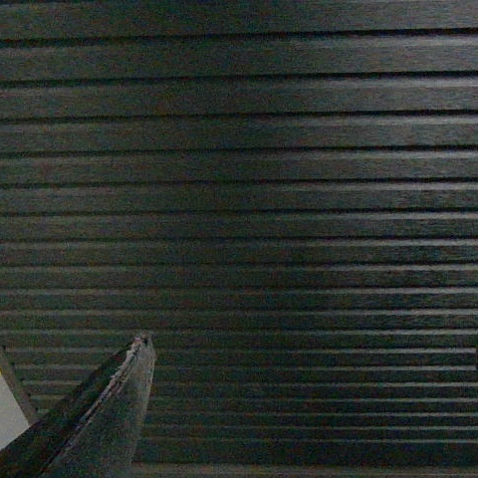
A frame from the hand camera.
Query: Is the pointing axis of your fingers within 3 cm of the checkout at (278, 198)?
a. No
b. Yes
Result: a
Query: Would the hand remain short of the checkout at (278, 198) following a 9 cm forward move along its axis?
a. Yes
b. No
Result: a
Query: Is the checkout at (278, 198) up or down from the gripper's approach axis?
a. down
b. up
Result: a
